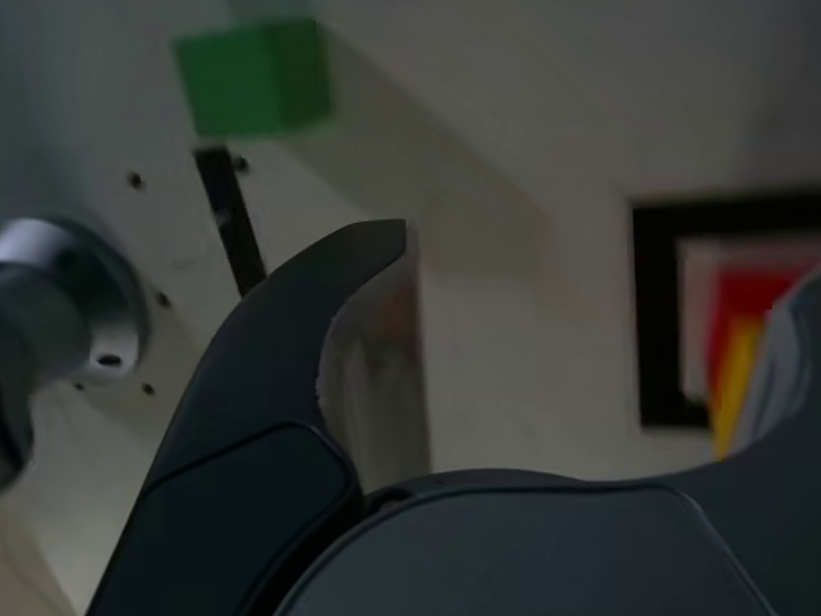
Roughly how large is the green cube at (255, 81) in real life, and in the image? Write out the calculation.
Physical span: about 5.4 cm
Edge pixels: (186, 94), (326, 68)
Span in the image = sqrt((326 - 186)^2 + (94 - 68)^2) = 142 px
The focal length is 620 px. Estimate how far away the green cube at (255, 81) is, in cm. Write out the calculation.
Depth = focal length * physical span / span in the image = 620 * 5.4 / 142 = 23.6 cm
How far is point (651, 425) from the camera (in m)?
0.271
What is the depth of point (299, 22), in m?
0.237
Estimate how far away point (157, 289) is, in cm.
33.4
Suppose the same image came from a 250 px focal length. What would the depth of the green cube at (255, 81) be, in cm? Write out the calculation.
Depth = focal length * physical span / span in the image = 250 * 5.4 / 142 = 9.5 cm
